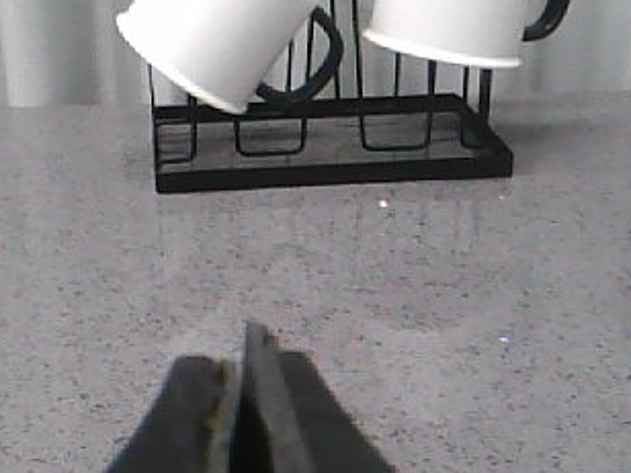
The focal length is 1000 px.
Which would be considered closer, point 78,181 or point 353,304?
point 353,304

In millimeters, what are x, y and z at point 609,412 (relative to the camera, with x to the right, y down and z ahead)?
(119, 71, 425)

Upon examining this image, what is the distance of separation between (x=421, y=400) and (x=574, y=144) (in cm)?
33.4

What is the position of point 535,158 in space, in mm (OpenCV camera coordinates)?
(146, -52, 681)

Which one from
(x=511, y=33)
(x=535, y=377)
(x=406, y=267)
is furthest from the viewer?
(x=511, y=33)

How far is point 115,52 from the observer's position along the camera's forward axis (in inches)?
30.96

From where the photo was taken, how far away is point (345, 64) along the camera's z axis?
0.754m

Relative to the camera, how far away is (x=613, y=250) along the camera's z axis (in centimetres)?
56.0

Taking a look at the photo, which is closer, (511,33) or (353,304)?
(353,304)

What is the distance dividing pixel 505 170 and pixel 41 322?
0.316 metres

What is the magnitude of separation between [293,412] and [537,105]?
712mm

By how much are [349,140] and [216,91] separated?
15.8 centimetres

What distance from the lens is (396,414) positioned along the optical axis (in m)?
0.420

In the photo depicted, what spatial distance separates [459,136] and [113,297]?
1.014 ft

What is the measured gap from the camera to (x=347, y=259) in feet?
1.789

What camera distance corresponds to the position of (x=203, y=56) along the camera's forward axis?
0.556 m

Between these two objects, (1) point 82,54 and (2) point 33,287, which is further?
(1) point 82,54

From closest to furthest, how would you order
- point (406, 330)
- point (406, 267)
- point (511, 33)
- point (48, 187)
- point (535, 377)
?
point (535, 377)
point (406, 330)
point (406, 267)
point (511, 33)
point (48, 187)

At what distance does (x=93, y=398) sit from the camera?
425 mm

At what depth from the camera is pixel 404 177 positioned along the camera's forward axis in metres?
0.642

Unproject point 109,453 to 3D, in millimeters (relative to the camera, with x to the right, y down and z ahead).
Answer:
(-80, 85, 391)

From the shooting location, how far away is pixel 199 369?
11.3cm

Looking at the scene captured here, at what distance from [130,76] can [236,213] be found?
0.822 ft
